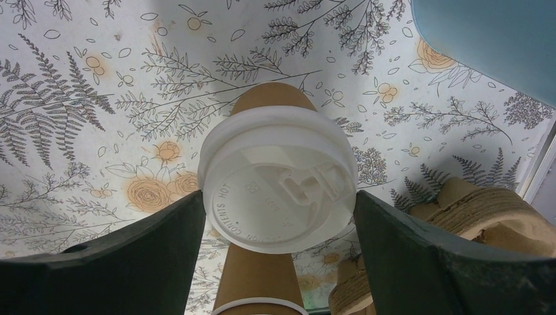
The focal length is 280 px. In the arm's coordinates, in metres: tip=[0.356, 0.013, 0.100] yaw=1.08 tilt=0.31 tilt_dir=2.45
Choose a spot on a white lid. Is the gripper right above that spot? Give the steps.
White lid: at (278, 193)
Going straight down, the gripper lands at: (279, 195)
Gap right in the image ≈ -0.001 m
Gap up in the image ≈ 0.006 m
Image right, in the arm's axes = (cos(yaw), sin(yaw)) = (cos(1.08), sin(1.08)) = (0.471, 0.882)
Image up, in the arm's axes = (-sin(yaw), cos(yaw)) = (-0.882, 0.471)
Move = gap right × image right + gap up × image up = -0.001 × (0.471, 0.882) + 0.006 × (-0.882, 0.471) = (-0.006, 0.002) m
Target = tip + move = (0.356, 0.013) + (-0.006, 0.002) = (0.350, 0.015) m
Length of the move = √((-0.006)² + 0.002²) = 0.006 m
Lined up (within 0.02 m)? 0.006 < 0.02, so yes
